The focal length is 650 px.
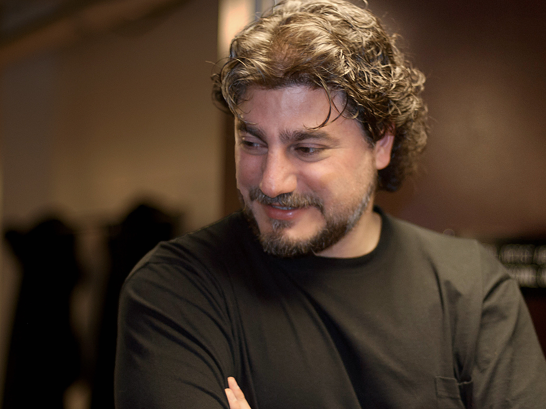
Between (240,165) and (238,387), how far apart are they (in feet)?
1.46

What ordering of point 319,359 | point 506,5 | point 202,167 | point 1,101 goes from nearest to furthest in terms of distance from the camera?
point 319,359 < point 506,5 < point 202,167 < point 1,101

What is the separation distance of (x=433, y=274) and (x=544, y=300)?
99cm

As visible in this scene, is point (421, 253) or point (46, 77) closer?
point (421, 253)

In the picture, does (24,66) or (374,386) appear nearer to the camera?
(374,386)

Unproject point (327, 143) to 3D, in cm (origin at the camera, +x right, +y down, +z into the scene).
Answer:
(11, -12, 132)

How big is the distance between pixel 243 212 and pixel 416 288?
1.37ft

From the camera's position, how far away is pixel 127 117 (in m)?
4.01

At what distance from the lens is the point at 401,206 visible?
2040 mm

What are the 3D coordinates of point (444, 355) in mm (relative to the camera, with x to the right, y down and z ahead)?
(365, 323, 1385)

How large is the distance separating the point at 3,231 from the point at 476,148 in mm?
3376

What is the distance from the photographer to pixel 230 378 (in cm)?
126

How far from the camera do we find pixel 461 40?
207cm

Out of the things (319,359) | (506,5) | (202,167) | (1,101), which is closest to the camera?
(319,359)

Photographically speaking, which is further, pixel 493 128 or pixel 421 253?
pixel 493 128

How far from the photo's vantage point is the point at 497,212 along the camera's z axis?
7.20 ft

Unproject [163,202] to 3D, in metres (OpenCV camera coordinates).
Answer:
(-0.61, -0.01, 3.66)

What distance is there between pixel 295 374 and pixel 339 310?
160 millimetres

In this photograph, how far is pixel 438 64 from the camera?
6.69ft

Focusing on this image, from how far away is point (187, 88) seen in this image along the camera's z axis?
3.59 metres

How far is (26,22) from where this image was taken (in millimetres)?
4423

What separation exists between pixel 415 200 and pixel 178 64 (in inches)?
79.1

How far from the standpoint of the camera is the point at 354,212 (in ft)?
4.58
